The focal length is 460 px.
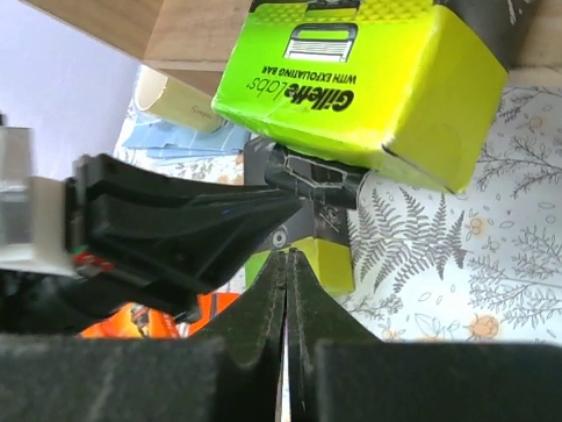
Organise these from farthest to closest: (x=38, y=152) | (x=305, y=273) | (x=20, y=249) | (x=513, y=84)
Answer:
(x=38, y=152) > (x=20, y=249) > (x=513, y=84) > (x=305, y=273)

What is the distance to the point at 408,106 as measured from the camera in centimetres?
12.9

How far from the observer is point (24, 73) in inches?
31.86

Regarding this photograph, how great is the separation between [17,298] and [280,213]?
0.161 m

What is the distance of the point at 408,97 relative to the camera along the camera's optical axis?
0.129m

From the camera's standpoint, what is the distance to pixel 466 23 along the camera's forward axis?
5.24 inches

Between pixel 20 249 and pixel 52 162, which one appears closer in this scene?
pixel 20 249

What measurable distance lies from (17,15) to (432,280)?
2.664ft

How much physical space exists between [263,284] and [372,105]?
6.3 centimetres

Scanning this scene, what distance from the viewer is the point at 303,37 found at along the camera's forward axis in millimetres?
165

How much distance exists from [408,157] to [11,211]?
0.163 m

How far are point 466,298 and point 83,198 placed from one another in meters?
0.293

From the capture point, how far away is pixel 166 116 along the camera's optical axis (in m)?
0.610

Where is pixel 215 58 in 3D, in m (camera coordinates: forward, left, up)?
(0.308, 0.044, 0.103)

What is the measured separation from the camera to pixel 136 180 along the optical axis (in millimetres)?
256

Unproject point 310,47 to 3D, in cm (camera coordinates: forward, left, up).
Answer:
(16.1, -1.1, 5.8)

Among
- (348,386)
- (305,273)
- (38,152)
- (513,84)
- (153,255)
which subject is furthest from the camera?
(38,152)

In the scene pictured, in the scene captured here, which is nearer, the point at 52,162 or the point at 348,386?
the point at 348,386

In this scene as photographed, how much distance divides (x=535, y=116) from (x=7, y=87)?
2.697 ft

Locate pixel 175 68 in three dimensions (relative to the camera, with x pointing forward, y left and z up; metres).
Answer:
(0.353, 0.081, 0.111)

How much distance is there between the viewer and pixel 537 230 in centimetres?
34.1

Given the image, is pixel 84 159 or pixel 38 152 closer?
pixel 84 159

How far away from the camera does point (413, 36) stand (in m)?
0.131
